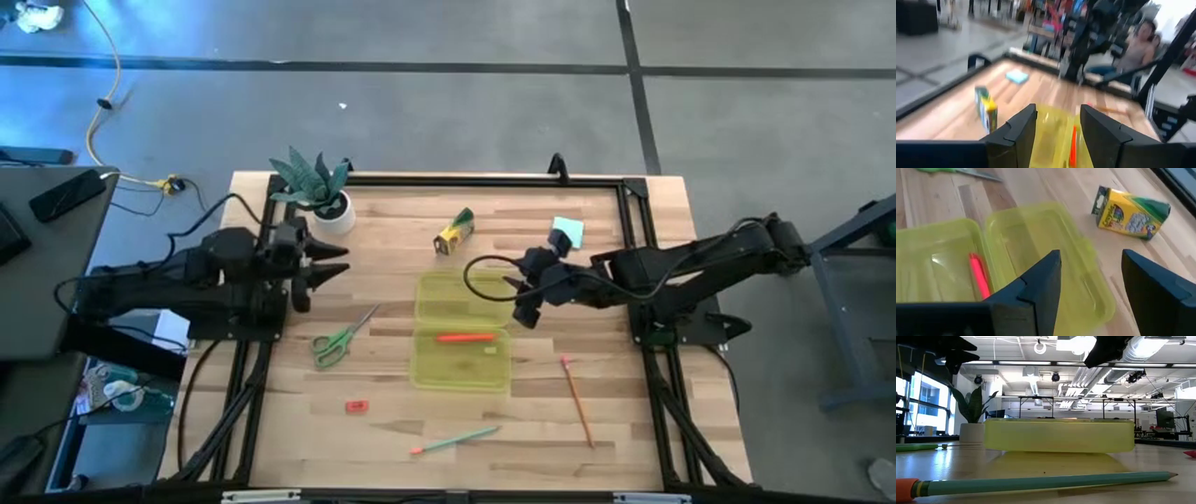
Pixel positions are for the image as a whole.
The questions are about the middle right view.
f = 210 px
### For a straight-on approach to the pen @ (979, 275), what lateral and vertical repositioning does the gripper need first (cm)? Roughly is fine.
15 left / 12 down

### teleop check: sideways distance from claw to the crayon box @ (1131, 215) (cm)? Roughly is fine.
8 right

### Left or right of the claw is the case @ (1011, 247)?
left

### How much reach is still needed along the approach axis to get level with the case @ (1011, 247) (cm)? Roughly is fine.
21

